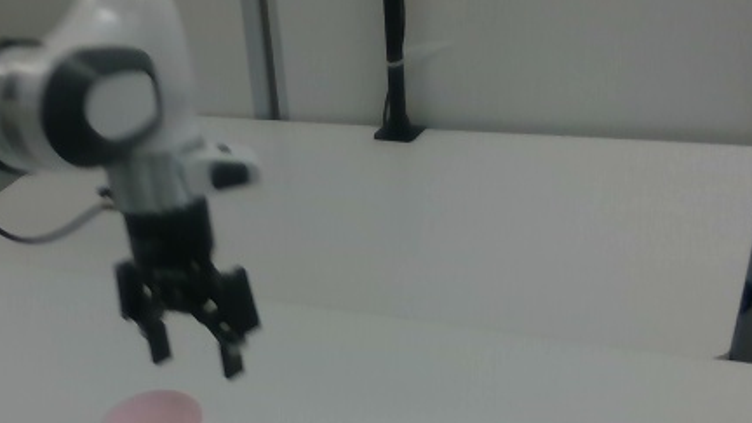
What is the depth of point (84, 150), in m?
0.78
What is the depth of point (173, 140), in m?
0.85
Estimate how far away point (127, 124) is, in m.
0.79
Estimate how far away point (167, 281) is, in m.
0.93
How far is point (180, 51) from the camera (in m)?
0.84
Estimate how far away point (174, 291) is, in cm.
92.1
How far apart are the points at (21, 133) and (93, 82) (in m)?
0.07
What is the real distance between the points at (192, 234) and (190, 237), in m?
0.003
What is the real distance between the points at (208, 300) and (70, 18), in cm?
26.5
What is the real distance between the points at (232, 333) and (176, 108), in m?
0.19
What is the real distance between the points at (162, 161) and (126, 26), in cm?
10.8
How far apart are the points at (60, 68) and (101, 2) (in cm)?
7.9
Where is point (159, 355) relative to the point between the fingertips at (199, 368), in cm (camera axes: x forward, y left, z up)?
2.0, 3.9, 1.1
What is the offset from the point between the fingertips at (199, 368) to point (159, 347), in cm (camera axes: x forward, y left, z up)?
1.9, 3.9, 1.9
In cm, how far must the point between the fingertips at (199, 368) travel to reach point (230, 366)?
5.2
